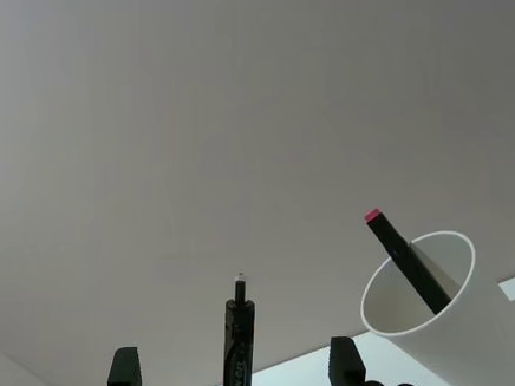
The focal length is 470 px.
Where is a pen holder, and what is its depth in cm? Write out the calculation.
Location: (477, 345)
Endpoints: (418, 361), (507, 298)
Apparent span = √((507 − 418)² + (361 − 298)²) = 109 px
True span ≈ 6.8 cm
Depth = focal length × true span / apparent span = 470 × 6.8 / 109 = 29.3 cm
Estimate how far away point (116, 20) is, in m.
0.365
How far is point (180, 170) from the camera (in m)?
0.442
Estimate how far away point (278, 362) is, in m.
0.582
